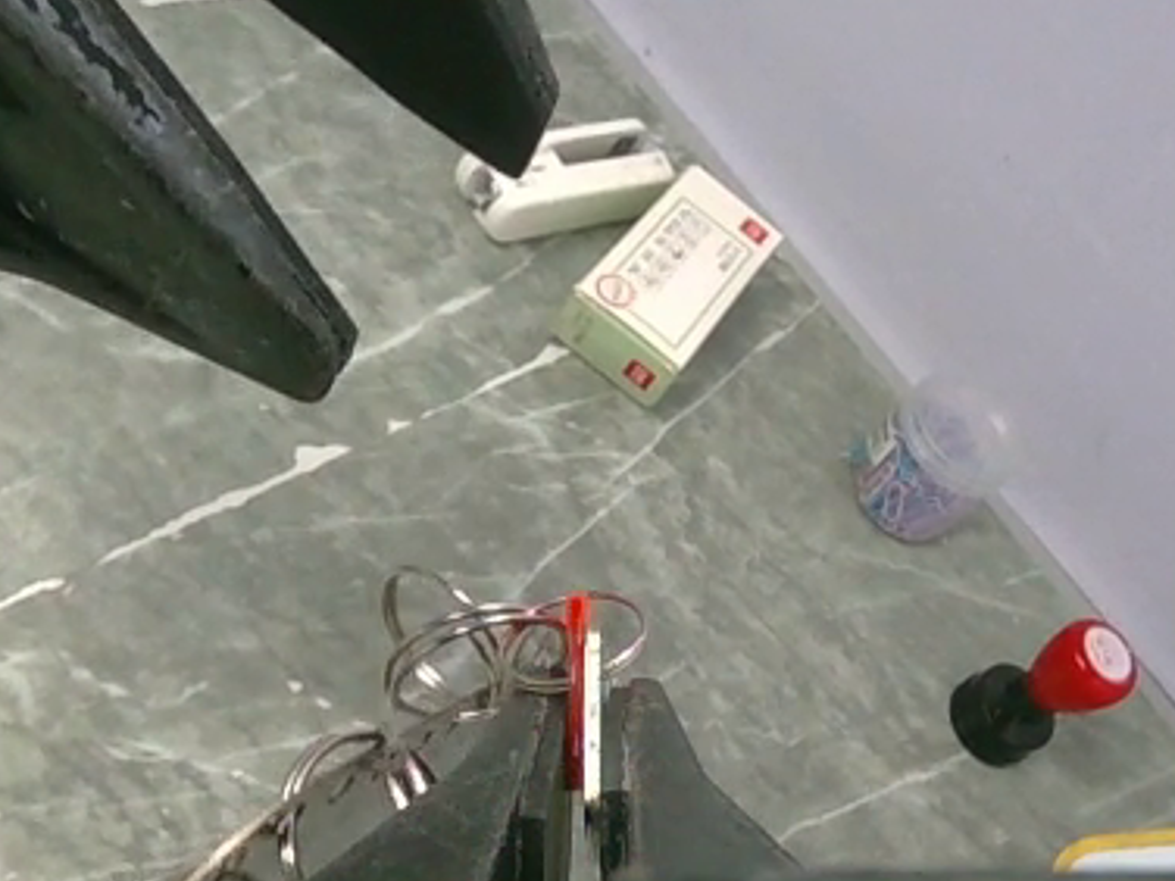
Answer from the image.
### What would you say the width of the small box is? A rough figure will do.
55 mm

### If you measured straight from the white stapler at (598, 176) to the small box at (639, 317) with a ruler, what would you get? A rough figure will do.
84 mm

